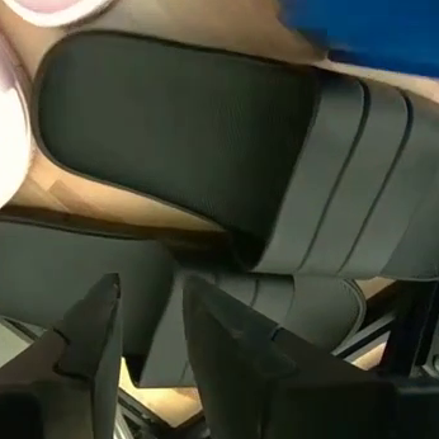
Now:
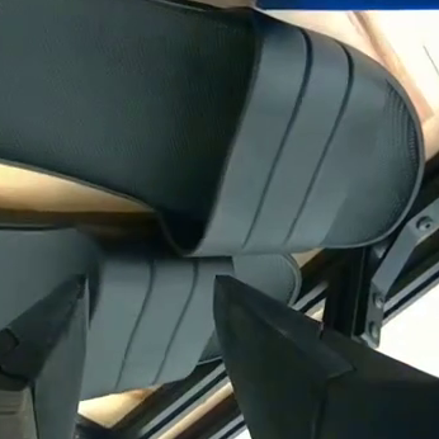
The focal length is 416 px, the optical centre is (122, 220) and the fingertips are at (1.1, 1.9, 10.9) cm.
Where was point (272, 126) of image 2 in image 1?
[329, 160]
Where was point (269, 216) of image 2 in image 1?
[326, 241]
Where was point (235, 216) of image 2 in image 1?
[292, 238]
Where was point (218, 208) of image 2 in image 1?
[277, 230]
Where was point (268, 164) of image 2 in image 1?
[326, 194]
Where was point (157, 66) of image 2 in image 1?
[235, 110]
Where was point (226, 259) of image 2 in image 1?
[287, 278]
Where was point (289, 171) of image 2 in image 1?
[347, 202]
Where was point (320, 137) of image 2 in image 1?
[378, 172]
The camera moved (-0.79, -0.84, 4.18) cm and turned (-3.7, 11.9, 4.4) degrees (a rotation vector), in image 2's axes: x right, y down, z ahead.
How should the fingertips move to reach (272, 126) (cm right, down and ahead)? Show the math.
Match in image 1: (329, 160)
Lens distortion: small
With the camera's turn undone = (329, 160) rotated by (3.7, -11.9, -4.4) degrees = (226, 126)
Shift in x = 226 - 272 = -46 px
Pixels from centre = 226 - 122 = 104 px
Depth = (focal length * move right - pixels from centre * move ahead) / shift = (416 * (-0.79) - 104 * 4.18) / (-46) = (-328.64 - 434.72) / (-46) = -763.36 / (-46) = 16.6 cm
Right of the camera = (x - centre x) * depth / focal length = (272 - 122) * 16.6 / 416 = 6.0 cm
Down from the camera = (y - centre y) * depth / focal length = (126 - 220) * 16.6 / 416 = -3.8 cm
From the fingertips = (right, down, depth) - fingertips = (6.0, -3.8, 16.6) - (1.1, 1.9, 10.9) = (4.9, -5.7, 5.7) cm
If I closed now, would that point be between the fingertips? no
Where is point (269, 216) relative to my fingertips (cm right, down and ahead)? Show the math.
Match in image 1: (326, 241)
Lens distortion: small
With the camera's turn undone = (326, 241) rotated by (3.7, -11.9, -4.4) degrees = (227, 202)
Shift in x = 227 - 269 = -42 px
Pixels from centre = 227 - 122 = 105 px
Depth = (focal length * move right - pixels from centre * move ahead) / shift = (416 * (-0.79) - 105 * 4.18) / (-42) = (-328.64 - 438.9) / (-42) = -767.54 / (-42) = 18.3 cm
Right of the camera = (x - centre x) * depth / focal length = (269 - 122) * 18.3 / 416 = 6.5 cm
Down from the camera = (y - centre y) * depth / focal length = (216 - 220) * 18.3 / 416 = -0.2 cm
From the fingertips = (right, down, depth) - fingertips = (6.5, -0.2, 18.3) - (1.1, 1.9, 10.9) = (5.4, -2.1, 7.4) cm
If I closed now, would that point be between the fingertips? no
